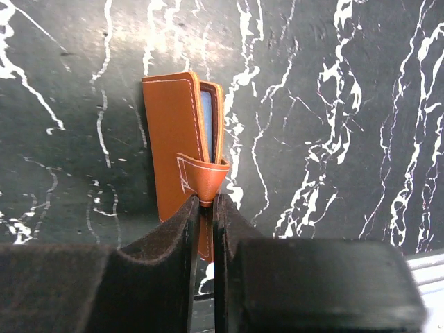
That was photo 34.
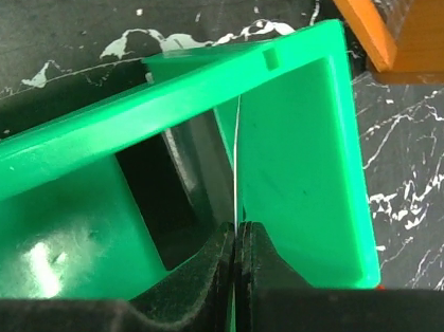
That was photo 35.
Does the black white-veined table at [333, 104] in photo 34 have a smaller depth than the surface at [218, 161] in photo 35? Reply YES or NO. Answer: NO
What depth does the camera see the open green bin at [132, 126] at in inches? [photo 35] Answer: About 4.1 inches
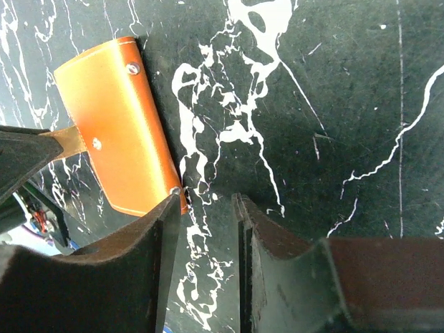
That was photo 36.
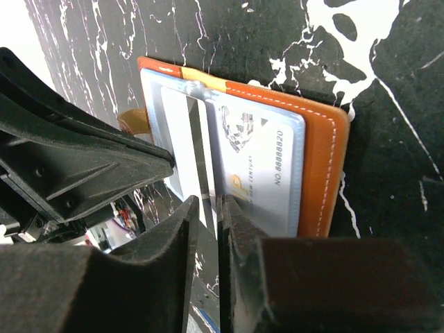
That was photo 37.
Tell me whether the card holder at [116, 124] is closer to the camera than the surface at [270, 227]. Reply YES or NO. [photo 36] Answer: NO
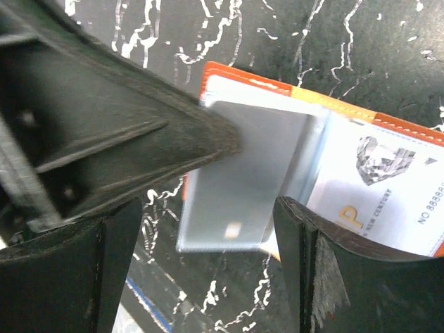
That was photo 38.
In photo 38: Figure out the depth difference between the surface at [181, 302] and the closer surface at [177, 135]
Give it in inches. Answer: About 6.3 inches
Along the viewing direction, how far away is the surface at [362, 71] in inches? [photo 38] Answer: About 5.0 inches
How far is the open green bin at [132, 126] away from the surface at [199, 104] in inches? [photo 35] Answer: About 0.8 inches
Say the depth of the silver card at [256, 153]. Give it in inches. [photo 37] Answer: About 4.6 inches
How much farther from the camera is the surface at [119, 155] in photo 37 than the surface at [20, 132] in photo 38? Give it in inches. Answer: 3.3 inches
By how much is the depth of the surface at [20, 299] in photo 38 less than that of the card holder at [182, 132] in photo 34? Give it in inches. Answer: 3.3 inches
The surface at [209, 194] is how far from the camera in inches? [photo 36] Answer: About 6.6 inches
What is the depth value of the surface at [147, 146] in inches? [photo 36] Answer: About 6.3 inches
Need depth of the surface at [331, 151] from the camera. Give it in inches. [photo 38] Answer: About 5.3 inches
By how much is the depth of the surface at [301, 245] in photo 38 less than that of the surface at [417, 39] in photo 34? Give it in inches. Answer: 6.2 inches
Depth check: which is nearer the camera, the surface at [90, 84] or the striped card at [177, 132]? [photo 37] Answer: The striped card at [177, 132]
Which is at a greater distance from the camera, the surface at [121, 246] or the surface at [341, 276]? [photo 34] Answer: The surface at [121, 246]
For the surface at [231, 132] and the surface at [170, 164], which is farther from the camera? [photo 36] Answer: The surface at [170, 164]
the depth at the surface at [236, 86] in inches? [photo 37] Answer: About 4.7 inches
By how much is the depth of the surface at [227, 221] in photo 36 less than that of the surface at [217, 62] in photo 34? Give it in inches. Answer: 1.5 inches
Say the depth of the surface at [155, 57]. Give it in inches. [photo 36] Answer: About 5.8 inches
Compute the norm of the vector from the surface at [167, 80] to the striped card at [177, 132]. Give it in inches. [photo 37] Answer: About 1.2 inches
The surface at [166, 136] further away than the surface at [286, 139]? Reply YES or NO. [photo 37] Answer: YES
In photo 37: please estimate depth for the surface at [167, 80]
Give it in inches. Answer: About 6.3 inches
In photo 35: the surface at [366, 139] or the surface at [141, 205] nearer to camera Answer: The surface at [141, 205]
